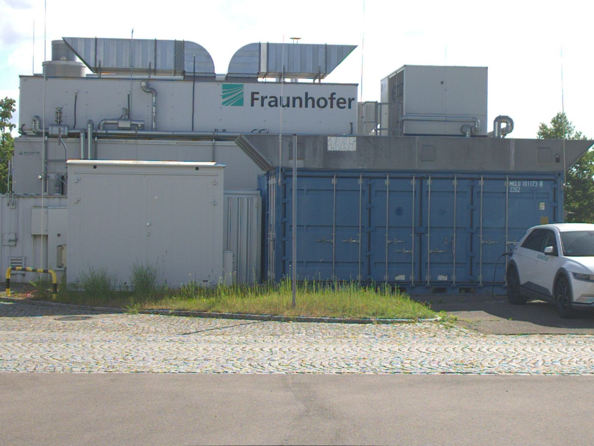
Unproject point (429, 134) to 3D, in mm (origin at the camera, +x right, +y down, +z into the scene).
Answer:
(3374, -2233, 32405)

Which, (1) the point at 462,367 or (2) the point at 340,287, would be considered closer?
(1) the point at 462,367

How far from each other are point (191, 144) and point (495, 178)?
8.62m

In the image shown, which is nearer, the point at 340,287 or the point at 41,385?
the point at 41,385

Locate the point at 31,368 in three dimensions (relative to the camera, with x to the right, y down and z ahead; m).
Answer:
(-2.76, 1.50, 13.19)

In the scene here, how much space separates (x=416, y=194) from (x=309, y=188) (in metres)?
2.24

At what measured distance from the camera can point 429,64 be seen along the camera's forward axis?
32.4 metres

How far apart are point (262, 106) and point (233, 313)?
1172 cm

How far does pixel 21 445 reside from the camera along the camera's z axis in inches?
337

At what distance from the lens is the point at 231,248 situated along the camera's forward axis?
25339mm

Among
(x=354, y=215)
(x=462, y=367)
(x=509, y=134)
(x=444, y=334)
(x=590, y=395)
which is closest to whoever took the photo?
(x=590, y=395)

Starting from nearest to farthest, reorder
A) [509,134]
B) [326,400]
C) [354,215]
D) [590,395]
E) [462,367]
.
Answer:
[326,400] < [590,395] < [462,367] < [354,215] < [509,134]

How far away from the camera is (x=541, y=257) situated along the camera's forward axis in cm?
2368

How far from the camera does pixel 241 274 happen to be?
2546cm

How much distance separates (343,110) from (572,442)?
78.2 ft

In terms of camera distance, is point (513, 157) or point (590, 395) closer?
point (590, 395)

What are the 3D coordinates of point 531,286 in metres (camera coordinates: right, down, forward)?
(4.49, 1.20, 24.41)

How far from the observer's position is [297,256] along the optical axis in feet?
85.6

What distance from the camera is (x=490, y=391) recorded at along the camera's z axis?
39.7ft

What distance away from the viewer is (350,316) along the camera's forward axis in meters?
21.0

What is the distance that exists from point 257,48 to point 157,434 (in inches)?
960

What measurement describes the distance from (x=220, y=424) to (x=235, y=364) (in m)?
4.77

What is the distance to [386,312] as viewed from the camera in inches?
833
